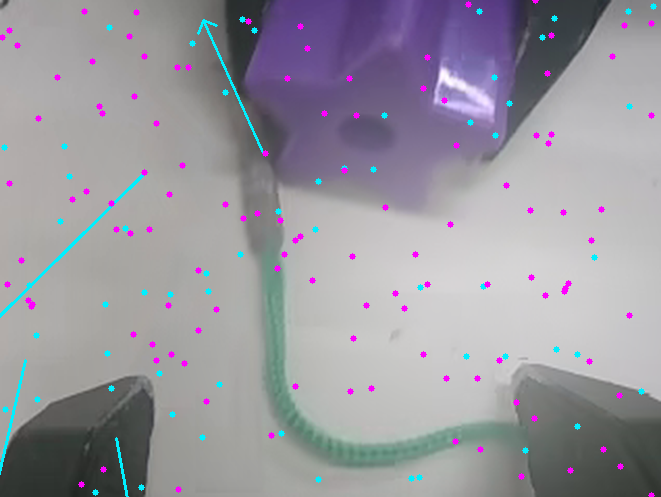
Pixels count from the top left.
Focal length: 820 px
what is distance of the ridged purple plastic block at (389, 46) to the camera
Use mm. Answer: approx. 97 mm
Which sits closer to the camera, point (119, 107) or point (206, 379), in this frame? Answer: point (206, 379)
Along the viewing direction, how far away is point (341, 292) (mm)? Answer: approx. 113 mm
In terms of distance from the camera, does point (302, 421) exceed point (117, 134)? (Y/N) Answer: N
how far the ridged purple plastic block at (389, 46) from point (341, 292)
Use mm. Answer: approx. 33 mm
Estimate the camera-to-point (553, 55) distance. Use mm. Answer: approx. 109 mm
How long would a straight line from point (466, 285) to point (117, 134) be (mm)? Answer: approx. 56 mm
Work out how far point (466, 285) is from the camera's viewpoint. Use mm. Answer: approx. 116 mm
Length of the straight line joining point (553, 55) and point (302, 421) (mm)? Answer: approx. 56 mm
